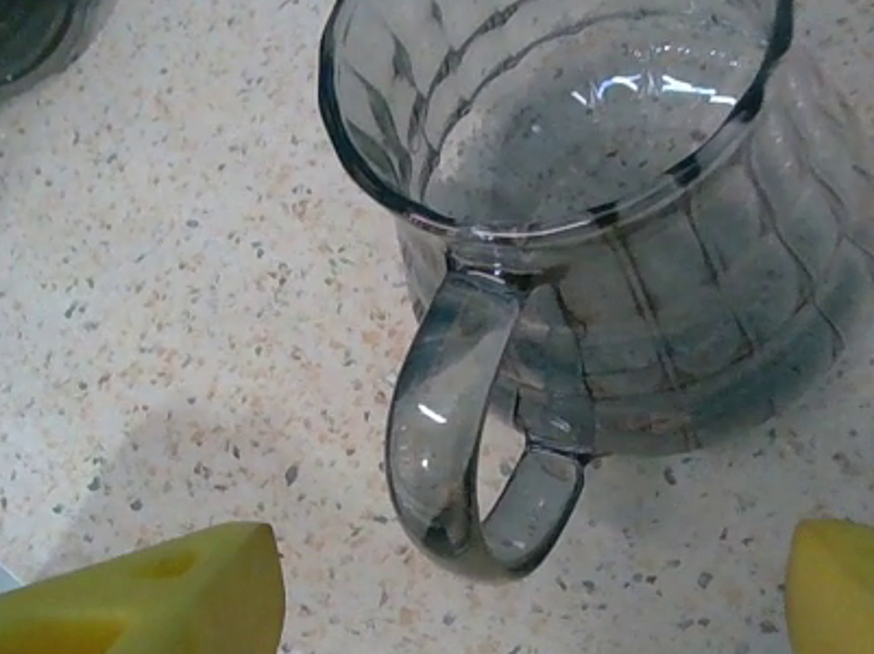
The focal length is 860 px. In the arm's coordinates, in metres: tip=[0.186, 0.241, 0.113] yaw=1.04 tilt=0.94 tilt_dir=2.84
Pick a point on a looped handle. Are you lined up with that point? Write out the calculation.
Looped handle: at (445, 382)
Going straight down, the gripper lands at: (673, 608)
Error right in the image ≈ -0.019 m
Error up in the image ≈ 0.028 m
Image right, in the arm's axes = (cos(yaw), sin(yaw)) = (cos(1.04), sin(1.04)) = (0.506, 0.862)
Image up, in the arm's axes = (-sin(yaw), cos(yaw)) = (-0.862, 0.506)
Move = error right * image right + error up * image up = -0.019 * (0.506, 0.862) + 0.028 * (-0.862, 0.506) = (-0.034, -0.002) m
New position = tip + move = (0.186, 0.241) + (-0.034, -0.002) = (0.152, 0.239) m
Length of the move = sqrt((-0.034)^2 + (-0.002)^2) = 0.034 m
Lined up (within 0.02 m)? 0.034 >= 0.02, so no
